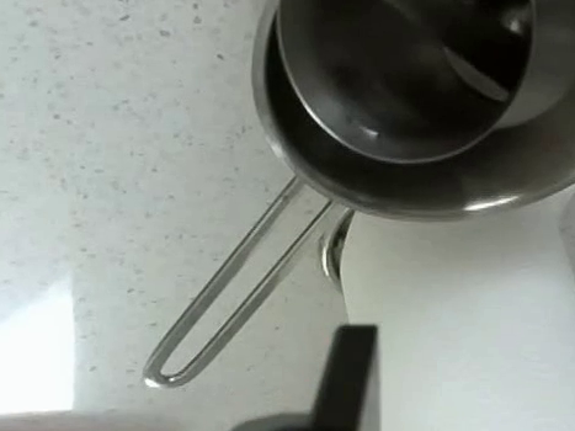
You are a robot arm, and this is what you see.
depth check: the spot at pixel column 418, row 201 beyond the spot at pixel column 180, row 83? no
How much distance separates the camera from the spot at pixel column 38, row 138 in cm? approx. 46.0 centimetres
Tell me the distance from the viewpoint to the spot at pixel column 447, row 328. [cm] approx. 43.5 centimetres
